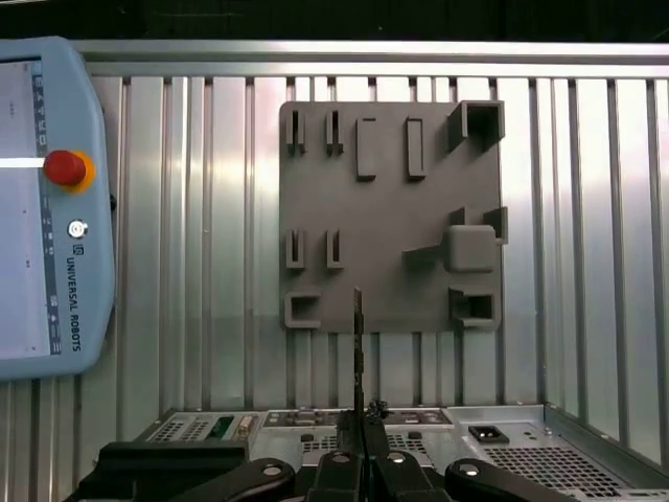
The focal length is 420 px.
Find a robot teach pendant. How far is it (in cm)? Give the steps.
Position in the image: (47, 209)
Edges: (57, 38), (57, 374)
Span in the image = 374 - 38 = 336 px
Real span ~ 29.0 cm
Depth = focal length * real span / span in the image = 420 * 29.0 / 336 = 36.2 cm
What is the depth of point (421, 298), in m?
0.386
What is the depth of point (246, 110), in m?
0.396
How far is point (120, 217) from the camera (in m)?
0.389
